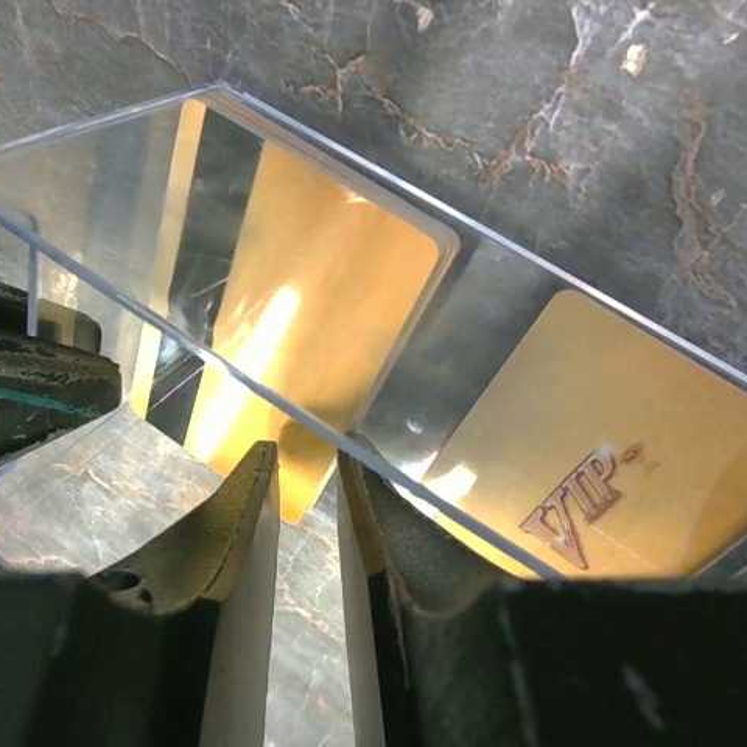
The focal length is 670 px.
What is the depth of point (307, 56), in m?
0.12
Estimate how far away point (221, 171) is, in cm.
12.8
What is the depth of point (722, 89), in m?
0.09
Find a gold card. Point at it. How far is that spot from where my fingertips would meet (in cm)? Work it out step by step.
Where the fingertips would meet: pixel (307, 453), depth ≈ 14.9 cm
Gold card: pixel (615, 458), depth ≈ 11.8 cm
Ahead = object depth - fingertip depth = 11.8 - 14.9 = -3.1 cm
Right of the fingertips ≈ 5.5 cm
Down from the fingertips ≈ -0.3 cm
Distance = √(ahead² + right² + down²) = √((-3.1)² + 5.5² + (-0.3)²) = 6.3 cm
